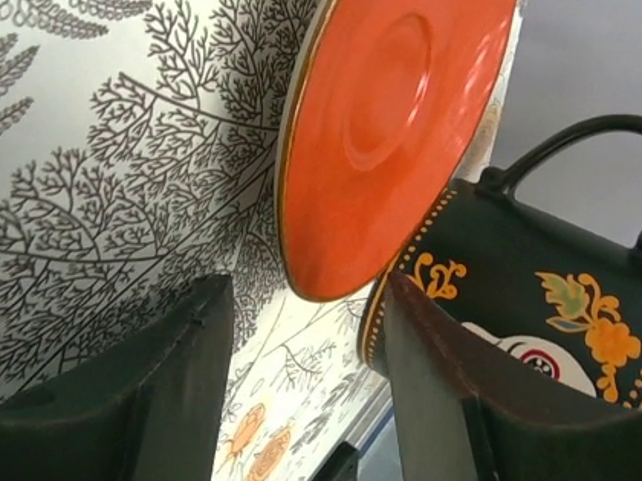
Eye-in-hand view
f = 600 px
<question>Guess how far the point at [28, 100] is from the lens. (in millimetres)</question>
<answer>86 millimetres</answer>
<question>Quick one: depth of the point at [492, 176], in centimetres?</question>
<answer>27.0 centimetres</answer>
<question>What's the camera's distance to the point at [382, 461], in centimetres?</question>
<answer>46.9 centimetres</answer>
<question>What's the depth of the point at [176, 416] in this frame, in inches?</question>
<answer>3.6 inches</answer>
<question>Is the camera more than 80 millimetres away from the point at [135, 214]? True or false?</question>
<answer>true</answer>
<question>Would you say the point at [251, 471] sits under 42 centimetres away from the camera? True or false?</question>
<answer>true</answer>
